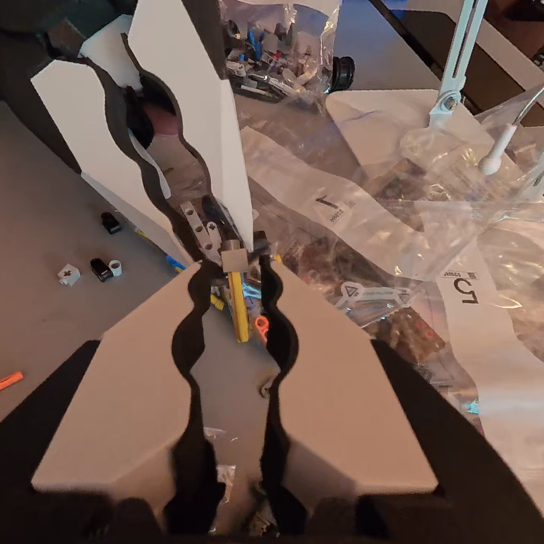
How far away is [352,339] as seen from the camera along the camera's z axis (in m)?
0.095

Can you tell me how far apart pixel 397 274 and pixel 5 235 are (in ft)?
0.830

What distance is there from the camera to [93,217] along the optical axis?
268 mm

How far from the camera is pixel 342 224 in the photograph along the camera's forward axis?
27.1 centimetres

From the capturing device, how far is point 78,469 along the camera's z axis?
2.35 inches

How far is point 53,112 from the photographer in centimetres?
15.1

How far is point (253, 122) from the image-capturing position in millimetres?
363

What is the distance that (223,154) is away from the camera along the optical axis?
0.492ft

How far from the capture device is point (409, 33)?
0.554 m

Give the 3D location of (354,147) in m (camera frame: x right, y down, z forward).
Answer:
(0.072, -0.112, 0.376)

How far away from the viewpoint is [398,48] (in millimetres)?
521

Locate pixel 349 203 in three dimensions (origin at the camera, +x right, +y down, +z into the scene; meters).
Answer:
(0.052, -0.046, 0.283)

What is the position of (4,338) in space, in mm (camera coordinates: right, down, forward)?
(-153, 38, 205)
